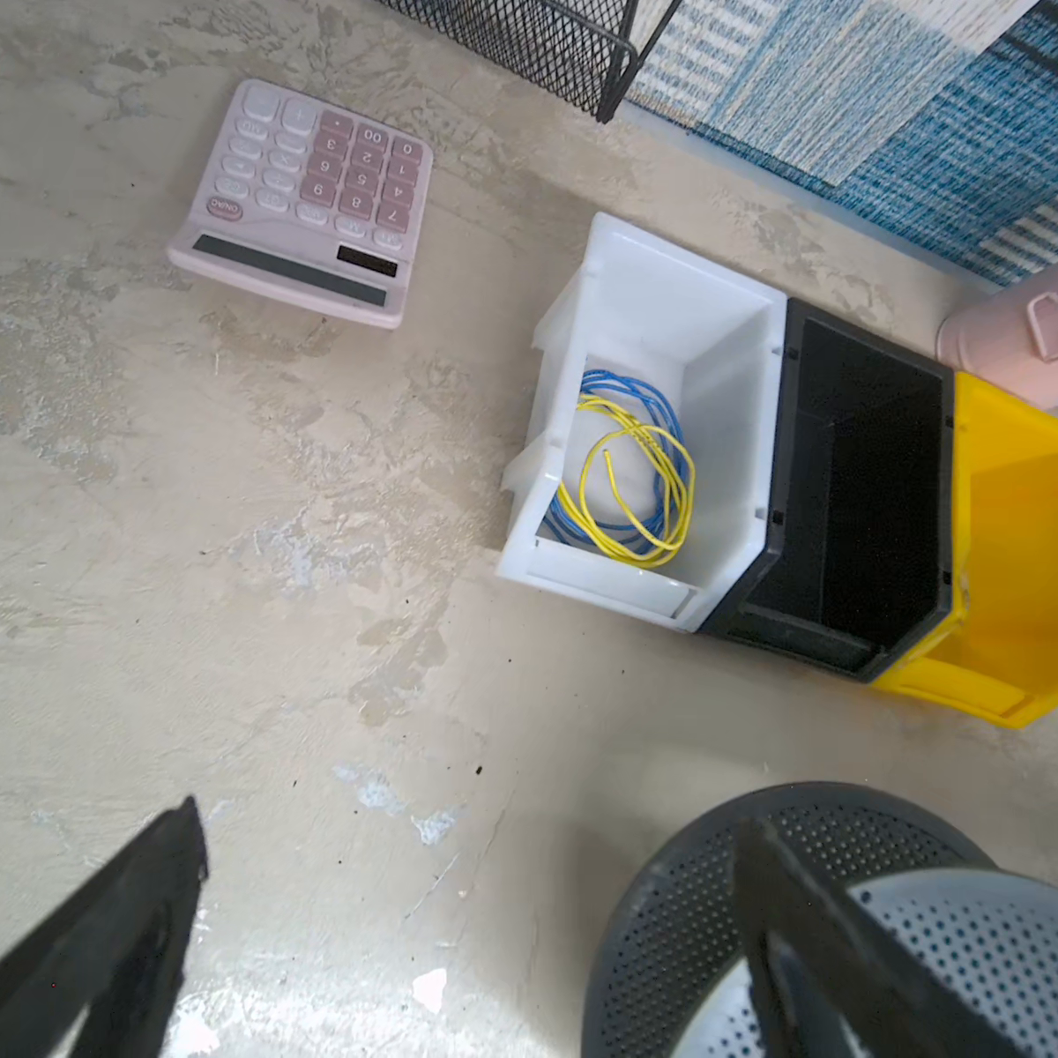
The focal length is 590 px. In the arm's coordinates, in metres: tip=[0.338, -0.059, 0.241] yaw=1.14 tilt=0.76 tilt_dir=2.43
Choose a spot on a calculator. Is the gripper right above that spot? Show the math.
Calculator: pixel (309, 197)
Spot straight below the gripper: (346, 733)
Error right in the picture ≈ -0.035 m
Error up in the picture ≈ 0.270 m
Picture right, in the arm's axes = (cos(yaw), sin(yaw)) = (cos(1.14), sin(1.14)) = (0.418, 0.909)
Picture up, in the arm's axes = (-sin(yaw), cos(yaw)) = (-0.909, 0.418)
Move = error right · picture right + error up · picture up = -0.035 · (0.418, 0.909) + 0.270 · (-0.909, 0.418) = (-0.260, 0.081) m
Goal = tip + move = (0.338, -0.059) + (-0.260, 0.081) = (0.078, 0.022) m
Distance to move = √((-0.260)² + 0.081²) = 0.272 m
Lined up (within 0.02 m)? 0.272 ≥ 0.02, so no
